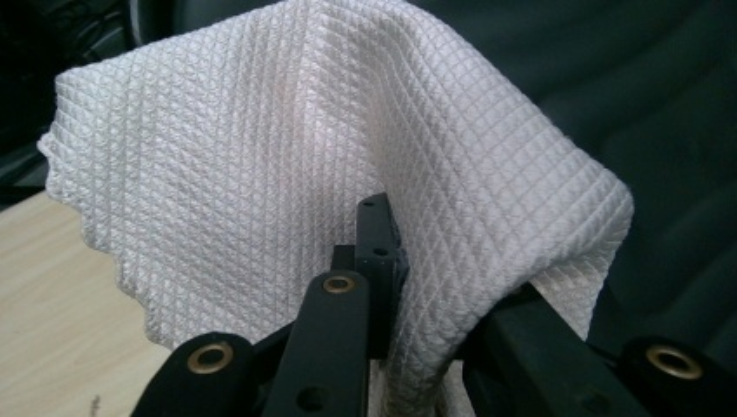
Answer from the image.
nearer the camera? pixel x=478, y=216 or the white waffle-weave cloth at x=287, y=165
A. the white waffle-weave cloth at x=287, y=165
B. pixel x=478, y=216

B. pixel x=478, y=216

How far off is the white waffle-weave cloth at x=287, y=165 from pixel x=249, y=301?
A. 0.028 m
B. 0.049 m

B. 0.049 m

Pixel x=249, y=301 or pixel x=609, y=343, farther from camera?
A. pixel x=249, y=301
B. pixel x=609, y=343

B. pixel x=609, y=343

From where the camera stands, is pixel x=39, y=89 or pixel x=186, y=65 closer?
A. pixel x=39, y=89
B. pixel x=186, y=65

B. pixel x=186, y=65

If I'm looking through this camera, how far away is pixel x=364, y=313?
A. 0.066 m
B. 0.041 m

A. 0.066 m

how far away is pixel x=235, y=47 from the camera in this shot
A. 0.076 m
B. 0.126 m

B. 0.126 m

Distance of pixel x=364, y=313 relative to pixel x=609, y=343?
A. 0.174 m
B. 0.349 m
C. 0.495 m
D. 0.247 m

D. 0.247 m

